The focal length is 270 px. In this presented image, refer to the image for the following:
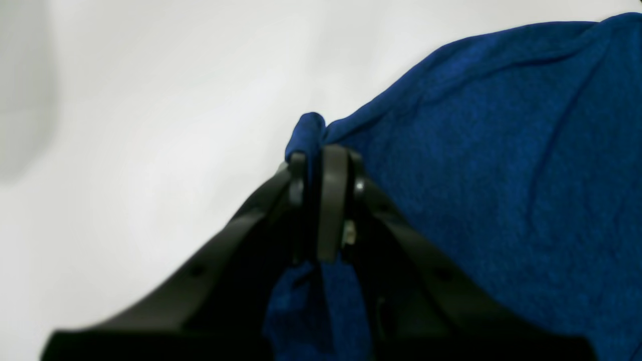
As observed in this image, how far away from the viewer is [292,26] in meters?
0.165

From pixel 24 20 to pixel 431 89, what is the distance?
0.244m

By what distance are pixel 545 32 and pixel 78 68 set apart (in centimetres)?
28.6

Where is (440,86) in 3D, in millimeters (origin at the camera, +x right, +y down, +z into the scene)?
(69, -59, 164)

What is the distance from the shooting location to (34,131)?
0.149 m

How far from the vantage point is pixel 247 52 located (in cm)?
16.1

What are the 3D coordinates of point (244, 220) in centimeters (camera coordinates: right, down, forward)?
(-2.4, 1.1, 8.0)

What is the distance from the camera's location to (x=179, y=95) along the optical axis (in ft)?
0.509

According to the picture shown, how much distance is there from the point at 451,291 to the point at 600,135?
7.59 inches

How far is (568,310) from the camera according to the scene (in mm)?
145

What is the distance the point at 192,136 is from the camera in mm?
153

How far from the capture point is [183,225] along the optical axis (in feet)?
0.480

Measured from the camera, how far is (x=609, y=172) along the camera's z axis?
0.546 ft

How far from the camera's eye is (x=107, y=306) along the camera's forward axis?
0.139 meters

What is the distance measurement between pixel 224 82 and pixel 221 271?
0.129 m

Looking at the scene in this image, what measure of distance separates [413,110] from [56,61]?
20.9 centimetres

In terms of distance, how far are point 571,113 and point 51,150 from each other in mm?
308

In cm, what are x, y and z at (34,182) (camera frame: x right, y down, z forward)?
(-15.9, 0.0, 14.6)
